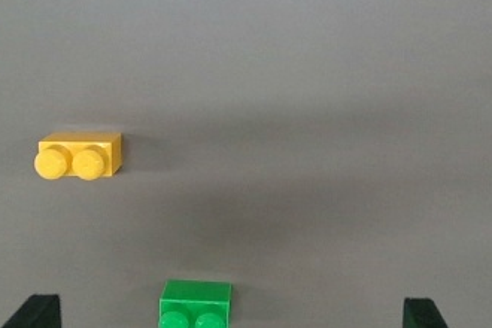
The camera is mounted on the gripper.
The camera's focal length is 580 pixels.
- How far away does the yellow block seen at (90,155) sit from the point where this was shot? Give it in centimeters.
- 47.6 centimeters
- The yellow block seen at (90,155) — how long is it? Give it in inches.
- 2.7 inches
